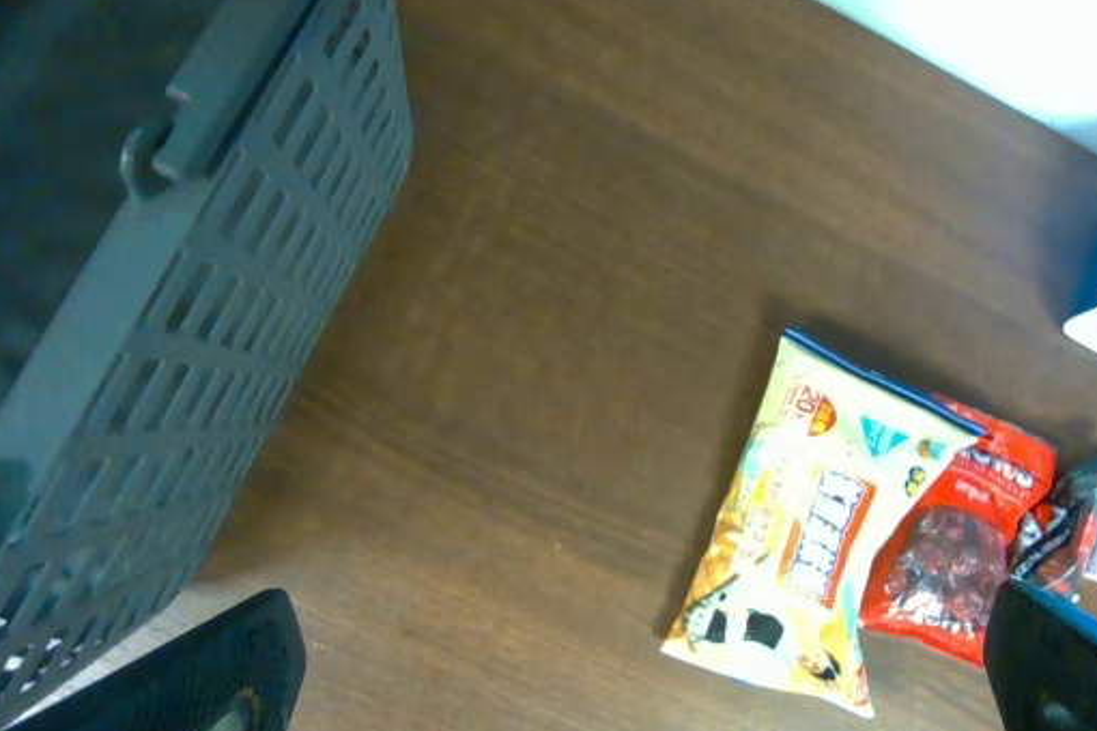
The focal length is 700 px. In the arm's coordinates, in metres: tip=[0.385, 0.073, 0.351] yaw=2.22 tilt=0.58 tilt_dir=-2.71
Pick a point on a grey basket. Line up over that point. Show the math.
Grey basket: pixel (147, 297)
Spot straight below the gripper: (569, 491)
Error right in the picture ≈ -0.136 m
Error up in the picture ≈ 0.069 m
Picture right, in the arm's axes = (cos(yaw), sin(yaw)) = (cos(2.22), sin(2.22)) = (-0.605, 0.797)
Picture up, in the arm's axes = (-sin(yaw), cos(yaw)) = (-0.797, -0.605)
Move = error right × picture right + error up × picture up = -0.136 × (-0.605, 0.797) + 0.069 × (-0.797, -0.605) = (0.027, -0.150) m
Goal = tip + move = (0.385, 0.073) + (0.027, -0.150) = (0.412, -0.077) m
Distance to move = √(0.027² + (-0.150)²) = 0.152 m
Lined up to begin with (within 0.02 m)? 0.152 ≥ 0.02, so no
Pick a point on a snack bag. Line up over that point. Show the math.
Snack bag: pixel (855, 441)
Spot straight below the gripper: (569, 491)
Error right in the picture ≈ 0.173 m
Error up in the picture ≈ 0.033 m
Picture right, in the arm's axes = (cos(yaw), sin(yaw)) = (cos(2.22), sin(2.22)) = (-0.605, 0.797)
Picture up, in the arm's axes = (-sin(yaw), cos(yaw)) = (-0.797, -0.605)
Move = error right × picture right + error up × picture up = 0.173 × (-0.605, 0.797) + 0.033 × (-0.797, -0.605) = (-0.131, 0.118) m
Goal = tip + move = (0.385, 0.073) + (-0.131, 0.118) = (0.254, 0.191) m
Distance to move = √((-0.131)² + 0.118²) = 0.176 m
Lined up to begin with (within 0.02 m)? 0.176 ≥ 0.02, so no
